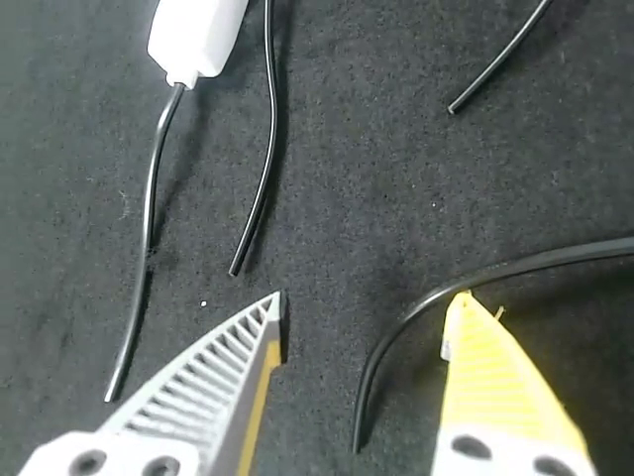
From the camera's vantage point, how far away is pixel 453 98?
5.99 inches

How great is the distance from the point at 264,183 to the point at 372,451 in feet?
0.322

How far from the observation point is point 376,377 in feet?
0.471

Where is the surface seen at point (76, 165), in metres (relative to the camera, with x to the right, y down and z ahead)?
(-0.107, -0.031, 0.211)

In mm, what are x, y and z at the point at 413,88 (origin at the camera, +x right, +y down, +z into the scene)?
(38, -50, 158)

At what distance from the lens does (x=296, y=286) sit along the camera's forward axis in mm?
159

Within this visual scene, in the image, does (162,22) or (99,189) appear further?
(99,189)

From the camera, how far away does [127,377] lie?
177 mm

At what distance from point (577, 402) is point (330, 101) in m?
0.124

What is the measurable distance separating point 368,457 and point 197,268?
90 mm

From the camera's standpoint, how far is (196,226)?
0.180 m

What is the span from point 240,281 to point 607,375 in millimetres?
117

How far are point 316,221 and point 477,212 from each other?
54mm

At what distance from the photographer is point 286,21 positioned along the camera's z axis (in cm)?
18.3

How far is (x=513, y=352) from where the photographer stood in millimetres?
100

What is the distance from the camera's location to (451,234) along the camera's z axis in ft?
0.472

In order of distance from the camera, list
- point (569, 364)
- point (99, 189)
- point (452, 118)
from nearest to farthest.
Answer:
point (569, 364) → point (452, 118) → point (99, 189)

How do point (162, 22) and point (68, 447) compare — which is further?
point (162, 22)

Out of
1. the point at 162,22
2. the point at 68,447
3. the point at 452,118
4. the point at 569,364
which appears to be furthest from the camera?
the point at 162,22

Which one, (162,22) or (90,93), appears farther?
(90,93)

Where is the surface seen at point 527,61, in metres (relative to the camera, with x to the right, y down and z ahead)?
(0.071, -0.055, 0.146)

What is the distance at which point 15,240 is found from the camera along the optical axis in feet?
0.708

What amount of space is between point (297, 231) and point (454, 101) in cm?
6.9
